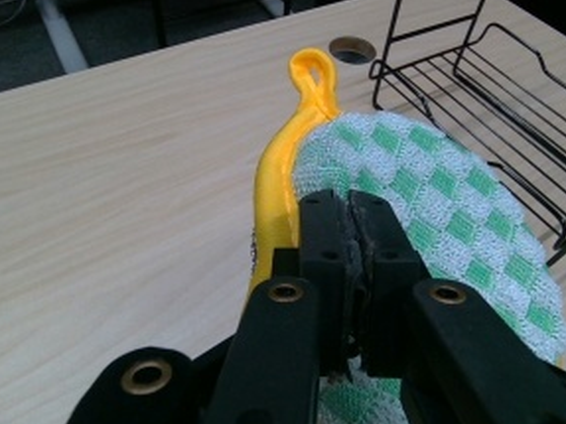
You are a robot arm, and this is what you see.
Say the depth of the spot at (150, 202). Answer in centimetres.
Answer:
31.4 centimetres
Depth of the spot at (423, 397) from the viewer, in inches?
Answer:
2.8 inches
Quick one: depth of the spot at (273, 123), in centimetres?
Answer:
36.7 centimetres
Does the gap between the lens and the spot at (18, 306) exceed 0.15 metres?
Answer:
yes
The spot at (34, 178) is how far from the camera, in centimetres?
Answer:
32.2 centimetres
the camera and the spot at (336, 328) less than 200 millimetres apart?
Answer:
yes
